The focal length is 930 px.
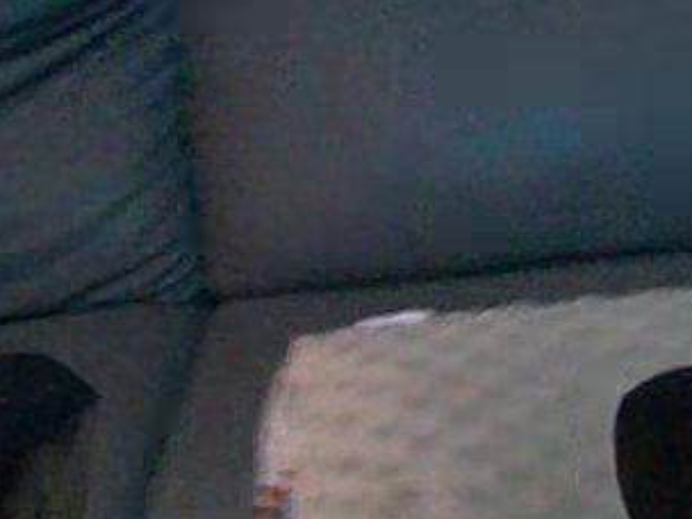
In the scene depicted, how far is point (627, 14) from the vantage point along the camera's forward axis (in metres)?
0.551

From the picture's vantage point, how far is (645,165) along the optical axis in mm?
562

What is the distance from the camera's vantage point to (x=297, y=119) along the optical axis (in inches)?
22.90

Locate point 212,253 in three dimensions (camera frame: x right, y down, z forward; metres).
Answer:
(-0.087, -0.003, 0.606)

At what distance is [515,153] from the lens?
0.566m

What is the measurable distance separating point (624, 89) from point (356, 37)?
0.159 meters

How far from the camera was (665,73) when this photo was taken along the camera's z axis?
0.552m

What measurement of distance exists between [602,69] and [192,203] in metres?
0.261

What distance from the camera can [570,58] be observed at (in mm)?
556

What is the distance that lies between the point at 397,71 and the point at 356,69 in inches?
0.97

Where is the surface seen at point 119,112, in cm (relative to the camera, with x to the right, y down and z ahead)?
(-14.1, -9.0, 58.0)

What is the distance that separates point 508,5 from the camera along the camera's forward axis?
0.557m

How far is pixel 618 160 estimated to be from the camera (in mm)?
562

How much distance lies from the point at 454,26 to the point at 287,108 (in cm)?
10.9

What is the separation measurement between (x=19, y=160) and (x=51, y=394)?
1.679 ft

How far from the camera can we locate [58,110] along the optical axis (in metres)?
0.568

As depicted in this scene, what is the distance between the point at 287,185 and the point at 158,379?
0.159m

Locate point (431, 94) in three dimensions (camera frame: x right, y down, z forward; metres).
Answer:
(0.050, -0.097, 0.567)
